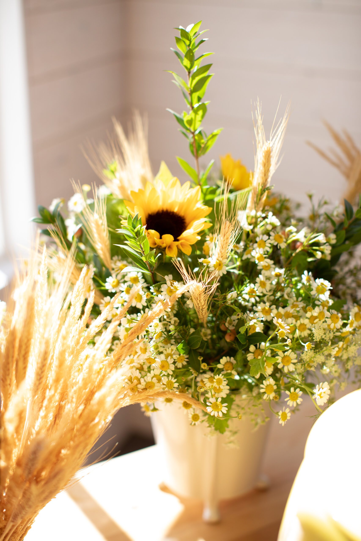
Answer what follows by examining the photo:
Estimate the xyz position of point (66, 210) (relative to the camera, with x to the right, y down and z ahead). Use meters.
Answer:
(-0.27, -0.14, 1.11)

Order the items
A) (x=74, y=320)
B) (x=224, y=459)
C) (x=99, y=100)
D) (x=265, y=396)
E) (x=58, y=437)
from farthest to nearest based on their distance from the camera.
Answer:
(x=99, y=100) > (x=224, y=459) > (x=265, y=396) > (x=74, y=320) > (x=58, y=437)

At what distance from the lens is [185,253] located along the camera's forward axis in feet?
1.56

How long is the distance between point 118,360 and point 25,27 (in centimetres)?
85

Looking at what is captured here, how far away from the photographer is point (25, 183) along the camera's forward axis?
43.7 inches

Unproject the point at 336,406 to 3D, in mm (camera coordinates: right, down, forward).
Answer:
(148, 129, 442)

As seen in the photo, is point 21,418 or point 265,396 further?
point 265,396

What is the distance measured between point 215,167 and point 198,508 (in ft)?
2.36

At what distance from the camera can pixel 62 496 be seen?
66cm

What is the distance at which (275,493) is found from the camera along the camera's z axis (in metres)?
0.68

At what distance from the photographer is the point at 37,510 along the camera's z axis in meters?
0.37

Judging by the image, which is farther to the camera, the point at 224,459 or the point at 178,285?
the point at 224,459

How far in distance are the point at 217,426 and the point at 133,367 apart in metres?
0.12

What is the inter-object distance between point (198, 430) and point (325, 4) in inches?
37.5

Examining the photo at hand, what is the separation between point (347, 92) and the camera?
1.07 meters

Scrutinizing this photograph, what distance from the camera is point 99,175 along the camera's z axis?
0.66 m

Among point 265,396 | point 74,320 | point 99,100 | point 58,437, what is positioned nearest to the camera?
point 58,437

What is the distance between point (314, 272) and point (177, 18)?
36.4 inches

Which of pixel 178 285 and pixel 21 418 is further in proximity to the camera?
pixel 178 285

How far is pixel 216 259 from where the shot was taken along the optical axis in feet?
1.49

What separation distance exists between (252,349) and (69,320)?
19cm

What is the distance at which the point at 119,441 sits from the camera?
1597 mm

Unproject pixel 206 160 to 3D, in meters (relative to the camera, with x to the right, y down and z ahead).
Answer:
(0.07, -0.30, 1.29)
